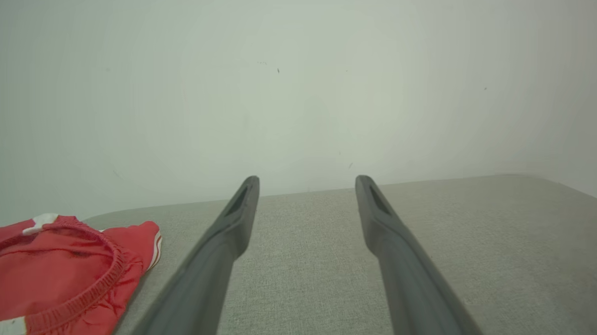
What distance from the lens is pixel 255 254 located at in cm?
32.0

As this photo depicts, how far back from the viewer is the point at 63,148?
579 millimetres

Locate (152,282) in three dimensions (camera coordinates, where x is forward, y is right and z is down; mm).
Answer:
(286, -174, 139)

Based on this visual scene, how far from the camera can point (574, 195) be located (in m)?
0.46

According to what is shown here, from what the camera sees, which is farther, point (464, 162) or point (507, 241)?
point (464, 162)

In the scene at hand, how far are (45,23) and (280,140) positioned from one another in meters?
0.56

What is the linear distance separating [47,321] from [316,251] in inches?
10.70

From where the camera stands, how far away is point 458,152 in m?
0.70

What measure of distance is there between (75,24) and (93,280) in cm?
56.3

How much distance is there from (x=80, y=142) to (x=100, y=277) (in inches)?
19.31

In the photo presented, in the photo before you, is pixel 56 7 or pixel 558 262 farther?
pixel 56 7

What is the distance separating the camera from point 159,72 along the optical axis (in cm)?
55.7

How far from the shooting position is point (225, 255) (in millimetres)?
76

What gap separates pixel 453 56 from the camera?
61.9 cm

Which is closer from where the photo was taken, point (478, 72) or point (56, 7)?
point (56, 7)

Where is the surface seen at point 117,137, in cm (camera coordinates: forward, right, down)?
(58.6, -43.0, -7.2)

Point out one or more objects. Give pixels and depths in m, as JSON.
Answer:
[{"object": "garment", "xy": [61, 275], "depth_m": 0.229}]

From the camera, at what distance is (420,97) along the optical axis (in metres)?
0.64
